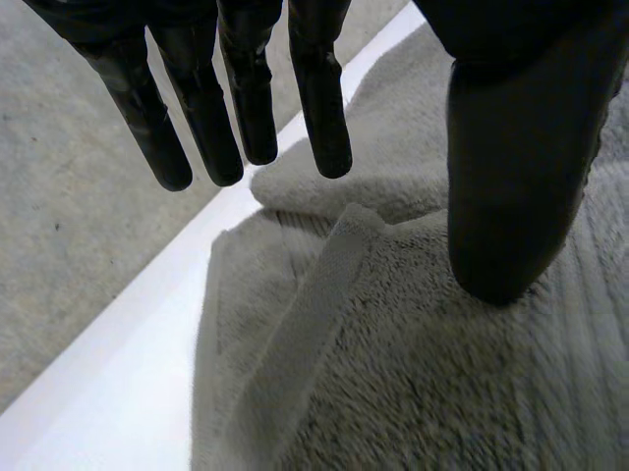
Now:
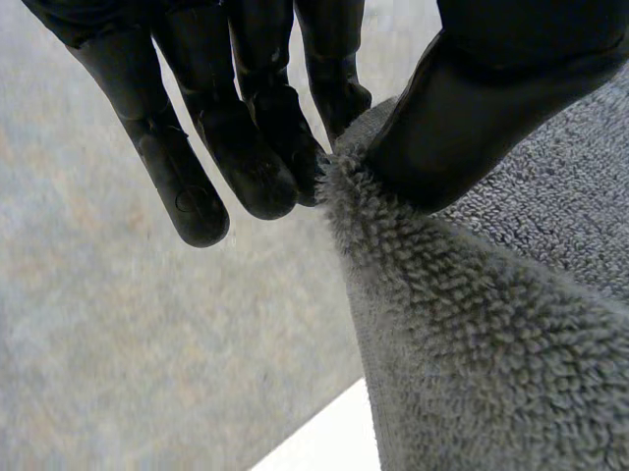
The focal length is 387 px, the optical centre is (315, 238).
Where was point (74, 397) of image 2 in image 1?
out of view
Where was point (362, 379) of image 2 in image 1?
[203, 210]
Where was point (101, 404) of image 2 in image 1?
out of view
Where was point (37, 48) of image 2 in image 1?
out of view
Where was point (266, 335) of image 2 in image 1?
[42, 169]
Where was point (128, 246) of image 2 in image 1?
out of view
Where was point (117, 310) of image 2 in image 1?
out of view
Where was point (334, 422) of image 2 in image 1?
[170, 260]
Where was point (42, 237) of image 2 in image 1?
out of view
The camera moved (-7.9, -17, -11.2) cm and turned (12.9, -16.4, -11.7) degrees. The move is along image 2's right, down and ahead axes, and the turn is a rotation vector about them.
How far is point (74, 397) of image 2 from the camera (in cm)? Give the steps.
Match in image 1: out of view, so can't triangulate
Depth by eye ≈ 50.3 cm
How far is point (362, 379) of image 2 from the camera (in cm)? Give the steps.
Match in image 1: (203, 210)
Lens distortion: small
With the camera's turn undone = (203, 210) rotated by (-12.9, 16.4, 11.7) degrees = (315, 287)
Disparity in y = 287 - 379 = -92 px
Pixels from centre = 287 - 238 = 49 px
Depth = (focal length × move down - pixels from centre × move ahead) / disparity = (387 × (-17) - 49 × (-11.2)) / (-92) = (-6579 - (-548.8)) / (-92) = -6030.2 / (-92) = 65.5 cm
